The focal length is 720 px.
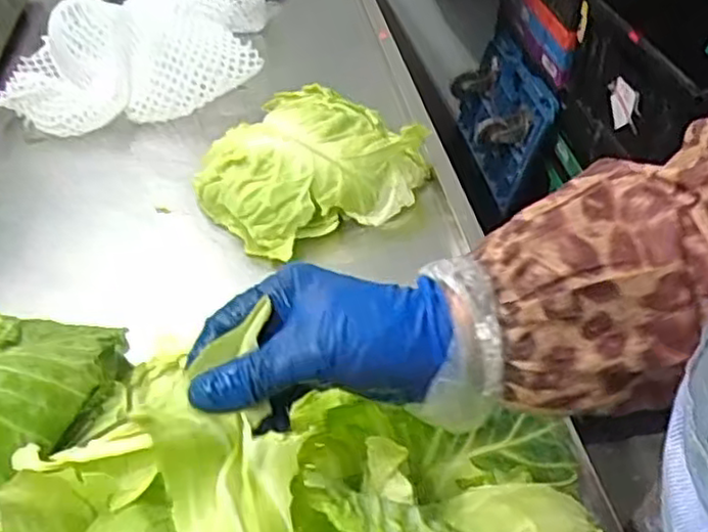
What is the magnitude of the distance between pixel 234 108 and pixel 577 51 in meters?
0.799

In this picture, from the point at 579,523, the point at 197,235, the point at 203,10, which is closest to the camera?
the point at 579,523

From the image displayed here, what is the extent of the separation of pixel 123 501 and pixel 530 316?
0.755ft

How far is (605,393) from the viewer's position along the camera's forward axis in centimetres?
33.5

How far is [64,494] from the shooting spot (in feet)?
1.201

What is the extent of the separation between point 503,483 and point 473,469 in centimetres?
1.9

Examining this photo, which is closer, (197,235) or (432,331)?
(432,331)

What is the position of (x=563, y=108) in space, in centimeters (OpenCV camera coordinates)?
(41.4, -31.0, 141.3)

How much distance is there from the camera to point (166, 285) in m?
0.693

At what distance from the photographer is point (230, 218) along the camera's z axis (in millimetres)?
653

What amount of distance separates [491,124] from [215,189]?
3.073ft

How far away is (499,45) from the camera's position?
1607 millimetres

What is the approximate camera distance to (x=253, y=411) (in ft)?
1.043

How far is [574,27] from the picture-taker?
132.0 centimetres

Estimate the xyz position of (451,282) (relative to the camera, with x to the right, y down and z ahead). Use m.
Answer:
(0.043, 0.007, 0.323)

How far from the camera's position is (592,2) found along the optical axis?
1.255 meters

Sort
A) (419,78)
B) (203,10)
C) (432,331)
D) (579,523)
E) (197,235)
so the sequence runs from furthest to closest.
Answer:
1. (419,78)
2. (203,10)
3. (197,235)
4. (579,523)
5. (432,331)

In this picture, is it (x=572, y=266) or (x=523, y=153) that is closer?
(x=572, y=266)

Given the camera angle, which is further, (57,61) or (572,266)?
(57,61)

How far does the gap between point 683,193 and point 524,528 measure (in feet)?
0.617

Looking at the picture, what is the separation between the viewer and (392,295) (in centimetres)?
32.5

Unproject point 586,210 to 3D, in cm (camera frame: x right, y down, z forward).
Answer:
(10.7, -2.6, 33.1)
